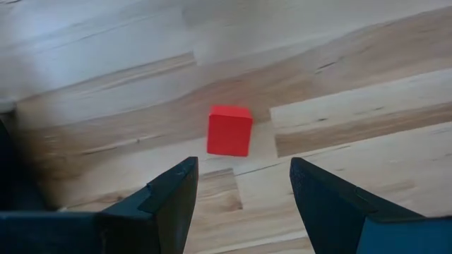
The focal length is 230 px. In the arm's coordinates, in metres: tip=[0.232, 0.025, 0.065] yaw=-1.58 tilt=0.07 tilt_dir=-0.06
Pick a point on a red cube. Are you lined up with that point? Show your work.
Red cube: pixel (230, 130)
Going straight down, the gripper lands at: (242, 137)
Offset right in the image ~ -0.008 m
Offset up in the image ~ 0.005 m
Image right, in the arm's axes = (cos(yaw), sin(yaw)) = (cos(-1.58), sin(-1.58)) = (-0.009, -1.000)
Image up, in the arm's axes = (-sin(yaw), cos(yaw)) = (1.000, -0.009)
Move = offset right * image right + offset up * image up = -0.008 * (-0.009, -1.000) + 0.005 * (1.000, -0.009) = (0.005, 0.008) m
New position = tip + move = (0.232, 0.025) + (0.005, 0.008) = (0.237, 0.033) m
Distance to move = sqrt(0.005**2 + 0.008**2) = 0.009 m
Lined up (within 0.02 m)? 0.009 < 0.02, so yes
